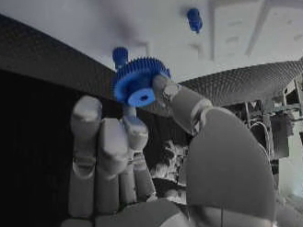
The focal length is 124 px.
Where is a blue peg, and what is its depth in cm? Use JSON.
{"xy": [194, 19], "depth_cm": 10.1}
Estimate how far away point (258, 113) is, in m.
1.037
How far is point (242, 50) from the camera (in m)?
0.158
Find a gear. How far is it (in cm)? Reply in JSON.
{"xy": [138, 80], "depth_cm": 11.5}
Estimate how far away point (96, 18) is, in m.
0.096
